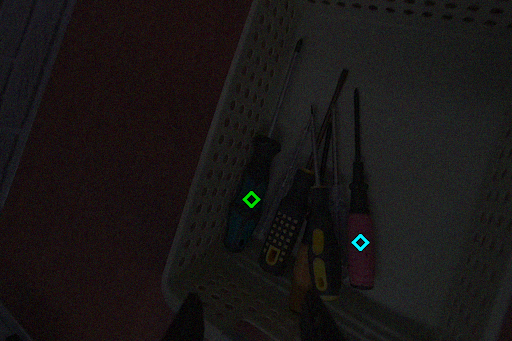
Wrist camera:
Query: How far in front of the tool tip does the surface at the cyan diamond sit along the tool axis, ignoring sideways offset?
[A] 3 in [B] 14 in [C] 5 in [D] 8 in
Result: C
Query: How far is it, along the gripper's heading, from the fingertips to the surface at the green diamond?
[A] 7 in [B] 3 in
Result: A
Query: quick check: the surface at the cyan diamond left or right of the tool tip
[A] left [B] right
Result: B
